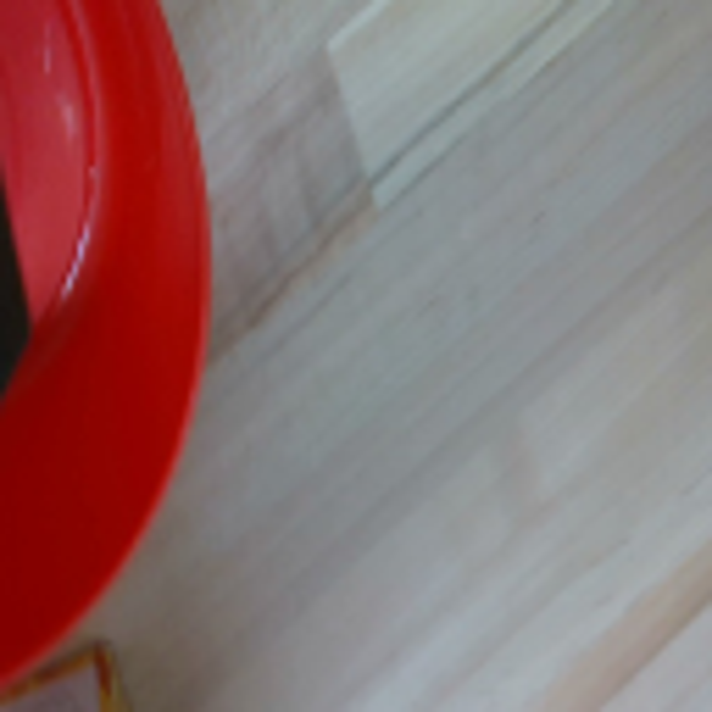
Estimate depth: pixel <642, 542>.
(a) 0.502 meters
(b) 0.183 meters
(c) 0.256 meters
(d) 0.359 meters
(c) 0.256 meters
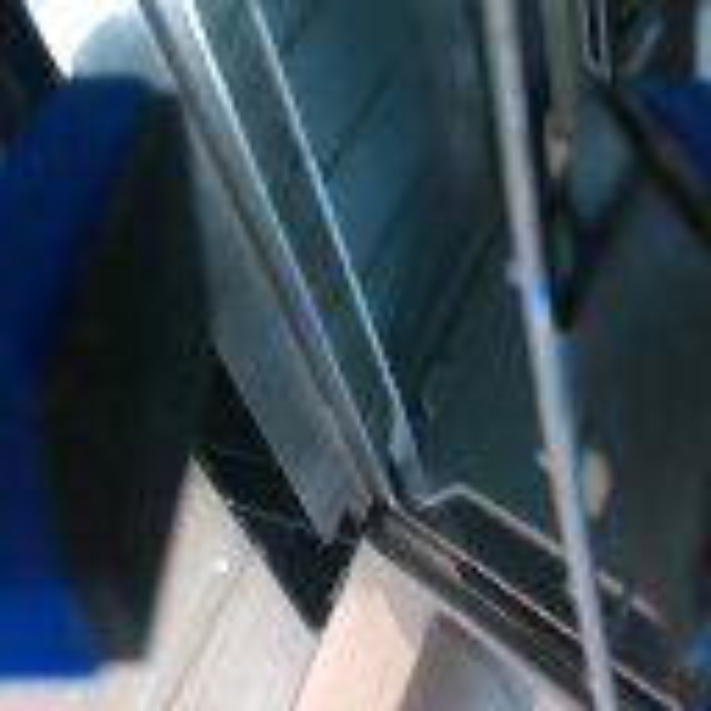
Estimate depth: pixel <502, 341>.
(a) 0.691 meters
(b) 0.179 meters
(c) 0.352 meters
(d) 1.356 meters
(b) 0.179 meters
